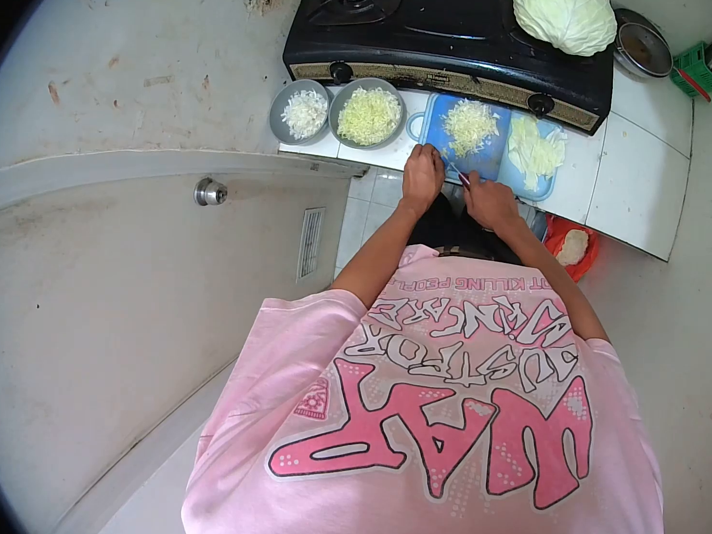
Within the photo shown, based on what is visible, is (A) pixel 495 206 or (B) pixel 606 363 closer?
(B) pixel 606 363

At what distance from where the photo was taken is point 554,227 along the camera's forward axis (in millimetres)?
926

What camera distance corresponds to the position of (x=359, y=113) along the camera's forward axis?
22.70 inches

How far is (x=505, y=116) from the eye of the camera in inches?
20.10

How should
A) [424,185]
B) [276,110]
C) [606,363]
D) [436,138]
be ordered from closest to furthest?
[606,363] < [424,185] < [436,138] < [276,110]

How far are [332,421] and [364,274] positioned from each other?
0.244m

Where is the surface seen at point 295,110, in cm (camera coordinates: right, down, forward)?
(-15.6, -36.8, 62.5)

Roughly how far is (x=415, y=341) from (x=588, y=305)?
0.854 feet

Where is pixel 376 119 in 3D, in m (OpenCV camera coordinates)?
(0.034, -0.311, 0.571)

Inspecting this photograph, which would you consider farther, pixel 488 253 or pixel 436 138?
pixel 436 138

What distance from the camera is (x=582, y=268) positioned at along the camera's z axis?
0.878 metres

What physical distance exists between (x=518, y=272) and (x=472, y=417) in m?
0.226

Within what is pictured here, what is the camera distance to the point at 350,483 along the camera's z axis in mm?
153

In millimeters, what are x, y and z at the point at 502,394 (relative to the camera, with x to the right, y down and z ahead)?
(131, 118, 230)

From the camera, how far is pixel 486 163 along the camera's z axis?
1.821 feet

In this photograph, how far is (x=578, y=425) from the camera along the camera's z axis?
0.576ft

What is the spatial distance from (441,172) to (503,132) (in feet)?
0.571

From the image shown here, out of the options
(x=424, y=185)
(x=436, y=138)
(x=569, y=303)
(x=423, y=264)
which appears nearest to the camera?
(x=569, y=303)

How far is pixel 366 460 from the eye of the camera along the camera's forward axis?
0.169 meters

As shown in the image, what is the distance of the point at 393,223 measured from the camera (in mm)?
487

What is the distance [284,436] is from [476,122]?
0.606m

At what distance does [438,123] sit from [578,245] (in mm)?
794

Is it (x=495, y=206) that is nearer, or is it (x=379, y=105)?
(x=495, y=206)
